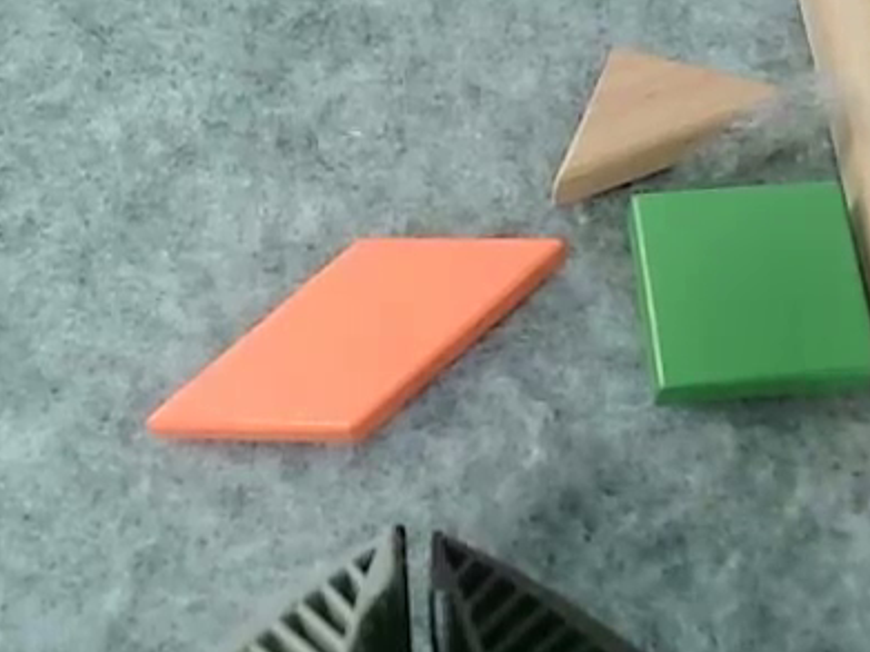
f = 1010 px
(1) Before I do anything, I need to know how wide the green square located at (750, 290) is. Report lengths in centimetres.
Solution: 3.4
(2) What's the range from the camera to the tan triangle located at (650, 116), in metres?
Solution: 0.173
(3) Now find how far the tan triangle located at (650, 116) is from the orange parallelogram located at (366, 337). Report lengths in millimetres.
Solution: 62
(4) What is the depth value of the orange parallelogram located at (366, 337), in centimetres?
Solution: 15.8
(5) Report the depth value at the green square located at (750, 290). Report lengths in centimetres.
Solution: 15.4
